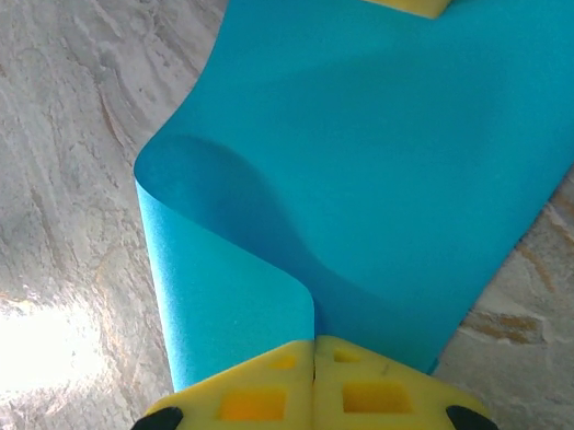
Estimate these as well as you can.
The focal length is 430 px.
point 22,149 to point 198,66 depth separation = 6.1 cm.
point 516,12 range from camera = 7.8 cm.
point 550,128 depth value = 7.7 cm.
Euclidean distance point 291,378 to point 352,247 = 3.4 cm.
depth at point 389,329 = 9.4 cm.
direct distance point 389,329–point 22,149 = 17.8 cm.
